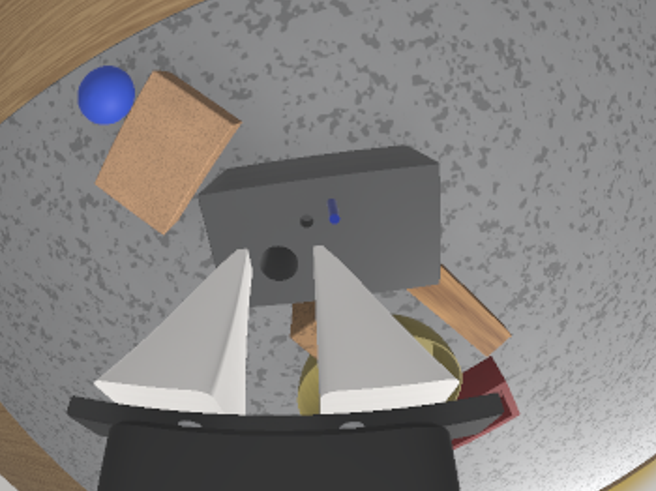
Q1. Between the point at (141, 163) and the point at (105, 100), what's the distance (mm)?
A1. 47

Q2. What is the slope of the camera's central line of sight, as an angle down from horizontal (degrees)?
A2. 66

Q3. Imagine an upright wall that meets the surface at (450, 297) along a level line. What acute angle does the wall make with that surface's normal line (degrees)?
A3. 1

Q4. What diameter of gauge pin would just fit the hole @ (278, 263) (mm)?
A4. 21

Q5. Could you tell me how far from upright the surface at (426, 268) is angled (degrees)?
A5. 90

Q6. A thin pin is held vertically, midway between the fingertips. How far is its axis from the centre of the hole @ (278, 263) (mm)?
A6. 32

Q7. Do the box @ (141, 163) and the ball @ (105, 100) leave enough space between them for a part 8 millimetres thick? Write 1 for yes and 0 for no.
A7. 0

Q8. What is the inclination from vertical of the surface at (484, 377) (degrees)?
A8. 0

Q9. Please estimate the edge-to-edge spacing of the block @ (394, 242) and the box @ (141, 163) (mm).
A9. 9

